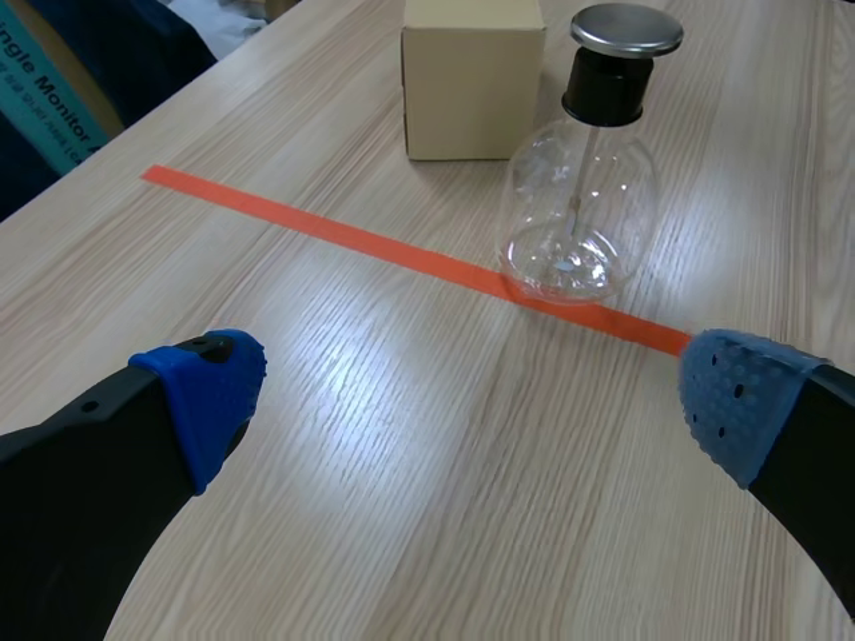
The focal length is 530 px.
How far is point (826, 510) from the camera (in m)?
0.08
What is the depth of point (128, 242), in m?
0.37
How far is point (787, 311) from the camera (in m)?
0.33
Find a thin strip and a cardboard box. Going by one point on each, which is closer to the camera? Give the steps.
Thin strip: at (616, 323), depth ≈ 32.1 cm
Cardboard box: at (470, 52), depth ≈ 35.8 cm
Compare the depths: 32.1 < 35.8
Closer to the camera: thin strip
